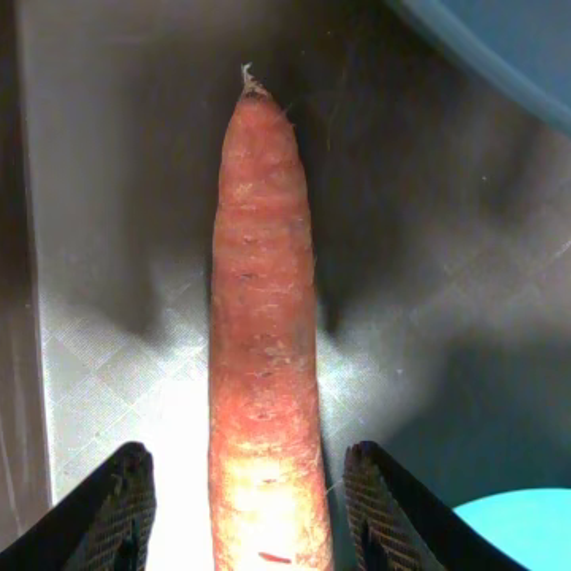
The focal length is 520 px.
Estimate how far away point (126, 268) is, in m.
0.113
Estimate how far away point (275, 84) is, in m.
0.103
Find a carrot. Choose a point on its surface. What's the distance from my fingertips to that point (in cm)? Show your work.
Where the fingertips would meet: pixel (239, 469), depth ≈ 9.5 cm
Carrot: pixel (267, 482), depth ≈ 10.0 cm
Forward = object depth - fingertip depth = 10.0 - 9.5 = 0.5 cm
Right of the fingertips ≈ 0.5 cm
Down from the fingertips ≈ 0.4 cm
Straight-line distance = sqrt(forward^2 + right^2 + down^2) = sqrt(0.5^2 + 0.5^2 + 0.4^2) = 0.8 cm
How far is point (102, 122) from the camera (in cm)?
10.5
